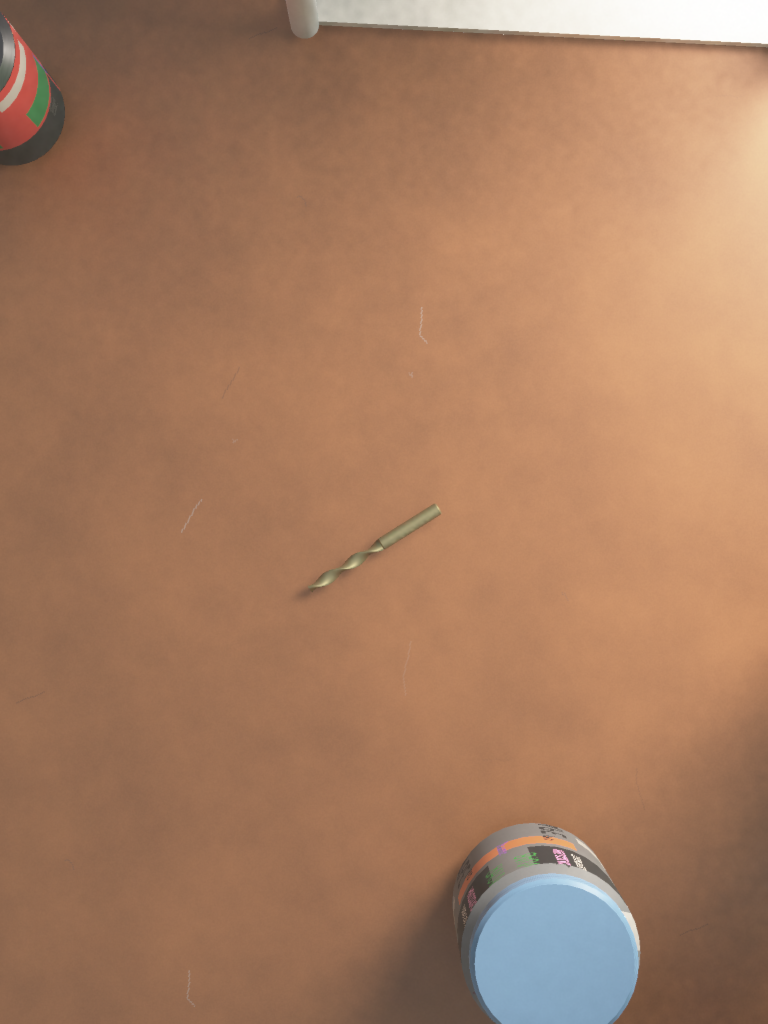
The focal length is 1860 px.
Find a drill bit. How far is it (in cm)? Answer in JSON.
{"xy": [379, 545], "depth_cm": 92.9}
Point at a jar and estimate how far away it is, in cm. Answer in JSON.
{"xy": [543, 930], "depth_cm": 80.5}
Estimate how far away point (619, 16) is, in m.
0.93
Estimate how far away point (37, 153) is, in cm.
91.9
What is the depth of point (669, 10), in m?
0.93
